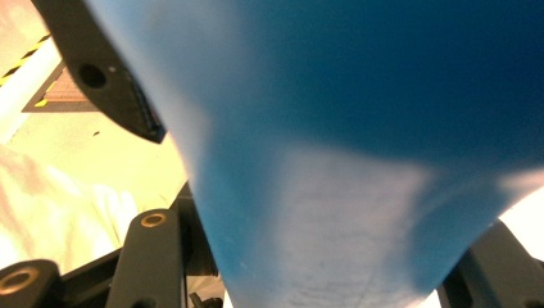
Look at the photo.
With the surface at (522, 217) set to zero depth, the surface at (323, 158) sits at -217 millimetres.
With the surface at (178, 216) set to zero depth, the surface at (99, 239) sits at 224 millimetres.
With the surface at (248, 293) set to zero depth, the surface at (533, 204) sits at 190 millimetres.
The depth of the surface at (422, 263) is 65 millimetres.
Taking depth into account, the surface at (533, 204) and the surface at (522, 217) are 21 millimetres apart.
